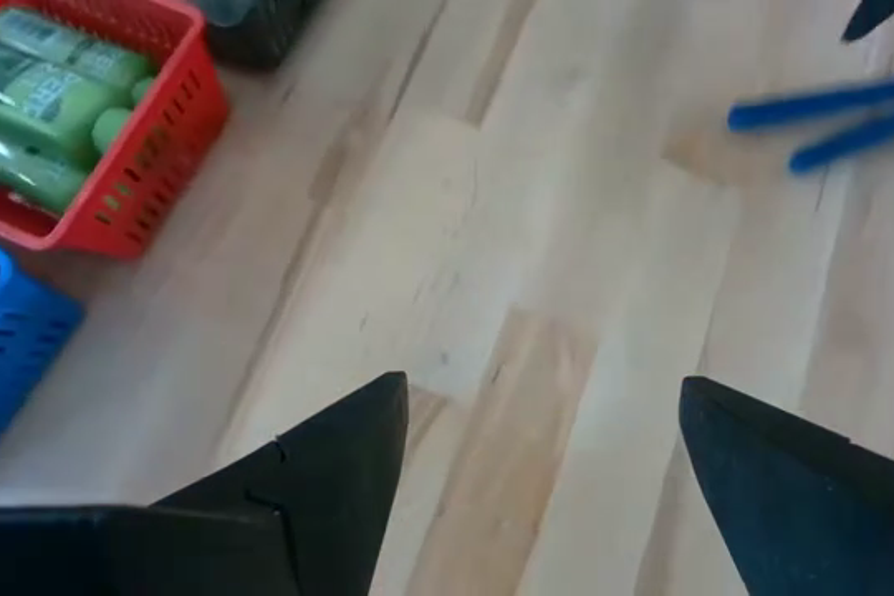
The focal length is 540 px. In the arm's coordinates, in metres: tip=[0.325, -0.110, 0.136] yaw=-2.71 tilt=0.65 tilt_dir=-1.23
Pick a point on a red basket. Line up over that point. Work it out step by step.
Red basket: at (148, 166)
Going straight down, the gripper lands at: (496, 436)
Offset right in the picture ≈ -0.155 m
Offset up in the picture ≈ 0.110 m
Picture right, in the arm's axes = (cos(yaw), sin(yaw)) = (cos(-2.71), sin(-2.71)) = (-0.908, -0.418)
Picture up, in the arm's axes = (-sin(yaw), cos(yaw)) = (0.418, -0.908)
Move = offset right × picture right + offset up × picture up = -0.155 × (-0.908, -0.418) + 0.110 × (0.418, -0.908) = (0.187, -0.035) m
Goal = tip + move = (0.325, -0.110) + (0.187, -0.035) = (0.512, -0.145) m
Distance to move = √(0.187² + (-0.035)²) = 0.190 m
Lined up before the move (within 0.02 m)? 0.190 ≥ 0.02, so no
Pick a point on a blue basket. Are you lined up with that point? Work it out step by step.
Blue basket: at (22, 320)
Going straight down, the gripper lands at: (496, 436)
Offset right in the picture ≈ -0.193 m
Offset up in the picture ≈ 0.042 m
Picture right, in the arm's axes = (cos(yaw), sin(yaw)) = (cos(-2.71), sin(-2.71)) = (-0.908, -0.418)
Picture up, in the arm's axes = (-sin(yaw), cos(yaw)) = (0.418, -0.908)
Move = offset right × picture right + offset up × picture up = -0.193 × (-0.908, -0.418) + 0.042 × (0.418, -0.908) = (0.193, 0.043) m
Goal = tip + move = (0.325, -0.110) + (0.193, 0.043) = (0.518, -0.067) m
Distance to move = √(0.193² + 0.043²) = 0.198 m
Lined up (within 0.02 m)? 0.198 ≥ 0.02, so no
